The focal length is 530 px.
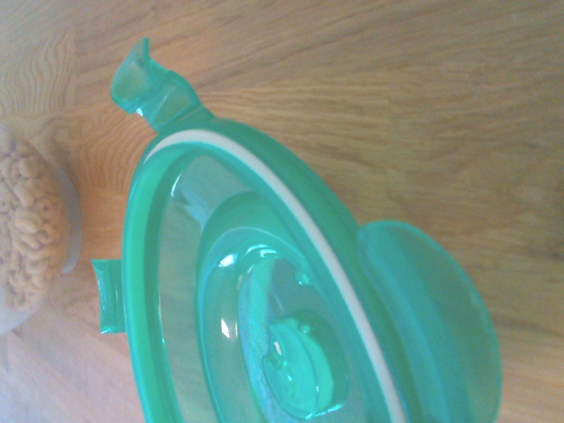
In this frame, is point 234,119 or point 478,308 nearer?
point 478,308

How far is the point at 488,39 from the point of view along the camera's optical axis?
13.4cm

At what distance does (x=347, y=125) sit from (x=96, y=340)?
0.819ft

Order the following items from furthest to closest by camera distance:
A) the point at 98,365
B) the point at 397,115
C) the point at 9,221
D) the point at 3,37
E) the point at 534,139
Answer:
the point at 3,37 → the point at 98,365 → the point at 9,221 → the point at 397,115 → the point at 534,139

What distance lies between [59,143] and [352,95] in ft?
0.862

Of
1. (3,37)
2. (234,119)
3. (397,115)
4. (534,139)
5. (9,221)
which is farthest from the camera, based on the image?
(3,37)

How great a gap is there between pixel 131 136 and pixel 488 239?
0.203 metres

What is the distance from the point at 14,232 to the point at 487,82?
26.0cm

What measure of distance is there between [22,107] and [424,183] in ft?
1.220

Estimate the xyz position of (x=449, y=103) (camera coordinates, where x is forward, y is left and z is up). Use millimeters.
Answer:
(143, -44, 28)

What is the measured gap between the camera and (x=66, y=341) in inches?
15.23

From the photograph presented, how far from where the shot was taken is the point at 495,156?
0.135 metres

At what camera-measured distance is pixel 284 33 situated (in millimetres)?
190

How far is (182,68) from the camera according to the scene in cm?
24.2

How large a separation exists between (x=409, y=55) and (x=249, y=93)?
7.4cm

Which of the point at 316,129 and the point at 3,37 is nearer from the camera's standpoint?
the point at 316,129

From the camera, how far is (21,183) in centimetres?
30.2

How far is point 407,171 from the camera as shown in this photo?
15.5cm

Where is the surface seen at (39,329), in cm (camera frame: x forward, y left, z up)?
(43.3, 19.6, -9.8)

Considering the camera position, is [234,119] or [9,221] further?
[9,221]

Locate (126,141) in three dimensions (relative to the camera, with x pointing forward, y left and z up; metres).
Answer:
(0.291, 0.085, 0.035)

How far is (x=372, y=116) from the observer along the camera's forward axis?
16.3cm

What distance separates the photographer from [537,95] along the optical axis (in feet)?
0.414
